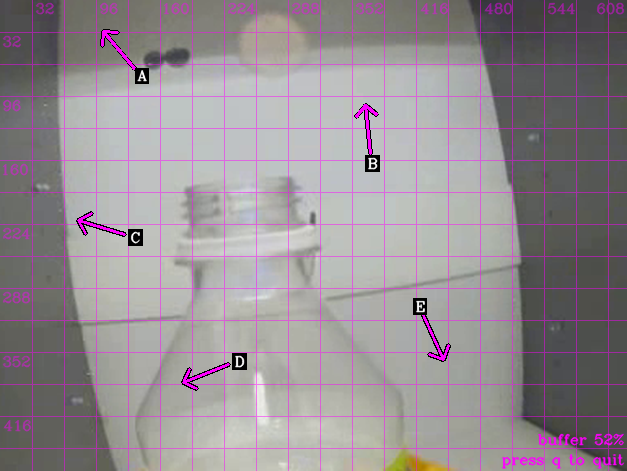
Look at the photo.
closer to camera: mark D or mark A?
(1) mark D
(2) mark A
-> 1
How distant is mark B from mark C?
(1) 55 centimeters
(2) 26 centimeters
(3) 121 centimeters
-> 2
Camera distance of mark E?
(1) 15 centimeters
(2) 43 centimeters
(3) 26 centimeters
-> 2
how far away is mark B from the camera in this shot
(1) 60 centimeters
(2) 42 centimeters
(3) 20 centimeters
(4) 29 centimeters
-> 2
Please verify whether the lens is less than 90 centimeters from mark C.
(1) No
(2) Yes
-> 2
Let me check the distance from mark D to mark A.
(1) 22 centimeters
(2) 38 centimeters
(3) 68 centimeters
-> 2
